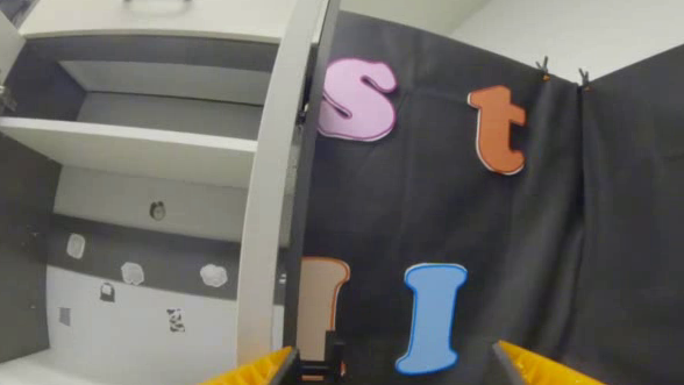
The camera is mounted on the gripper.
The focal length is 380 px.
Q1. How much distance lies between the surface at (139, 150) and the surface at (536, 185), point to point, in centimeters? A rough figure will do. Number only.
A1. 90

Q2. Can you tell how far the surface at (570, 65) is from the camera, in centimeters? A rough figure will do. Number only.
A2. 110

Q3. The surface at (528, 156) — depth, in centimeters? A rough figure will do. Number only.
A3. 90

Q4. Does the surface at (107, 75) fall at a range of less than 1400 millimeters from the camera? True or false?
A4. true

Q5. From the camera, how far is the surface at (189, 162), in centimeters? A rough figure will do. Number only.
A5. 48

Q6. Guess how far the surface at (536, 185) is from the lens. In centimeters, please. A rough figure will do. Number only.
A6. 88

